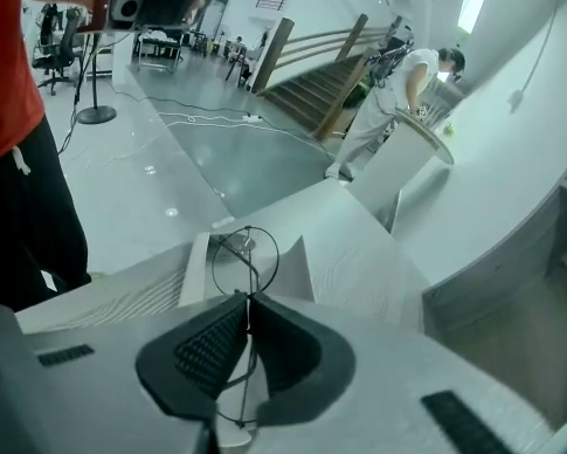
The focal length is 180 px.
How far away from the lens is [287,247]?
222mm

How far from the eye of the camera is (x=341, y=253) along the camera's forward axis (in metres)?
0.27

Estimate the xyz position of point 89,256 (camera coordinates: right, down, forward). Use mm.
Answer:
(-994, 195, 587)

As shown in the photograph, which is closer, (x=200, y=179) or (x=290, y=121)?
(x=200, y=179)

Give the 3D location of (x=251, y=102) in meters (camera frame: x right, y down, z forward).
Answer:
(-0.407, -1.829, 2.179)

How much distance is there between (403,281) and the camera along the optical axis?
0.979 feet

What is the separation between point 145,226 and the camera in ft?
2.69

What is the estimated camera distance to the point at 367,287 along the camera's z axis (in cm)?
25.2

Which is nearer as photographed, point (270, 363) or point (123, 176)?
point (270, 363)

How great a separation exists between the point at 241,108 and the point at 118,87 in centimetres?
181.0

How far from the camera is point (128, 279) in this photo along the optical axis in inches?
4.31

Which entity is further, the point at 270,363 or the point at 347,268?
the point at 347,268

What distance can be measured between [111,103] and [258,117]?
6.042ft

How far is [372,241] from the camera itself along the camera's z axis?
0.33 meters

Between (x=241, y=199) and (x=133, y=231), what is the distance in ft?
2.36

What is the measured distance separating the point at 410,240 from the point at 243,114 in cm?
210.9

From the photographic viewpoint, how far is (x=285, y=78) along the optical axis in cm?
263.0
